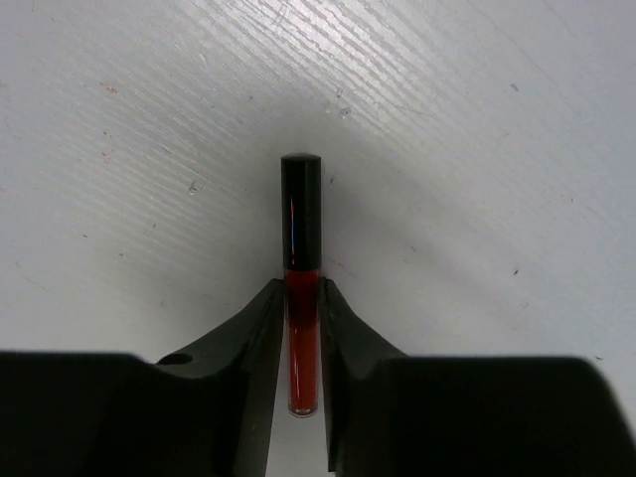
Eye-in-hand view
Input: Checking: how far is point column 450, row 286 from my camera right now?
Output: The depth of point column 450, row 286 is 0.153 metres.
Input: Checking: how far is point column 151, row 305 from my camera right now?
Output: The depth of point column 151, row 305 is 0.149 metres.
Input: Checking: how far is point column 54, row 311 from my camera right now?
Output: The depth of point column 54, row 311 is 0.148 metres.
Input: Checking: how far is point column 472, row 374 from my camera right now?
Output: The depth of point column 472, row 374 is 0.033 metres.
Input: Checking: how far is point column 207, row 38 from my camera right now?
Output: The depth of point column 207, row 38 is 0.119 metres.
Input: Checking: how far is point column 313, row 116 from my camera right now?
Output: The depth of point column 313, row 116 is 0.129 metres.
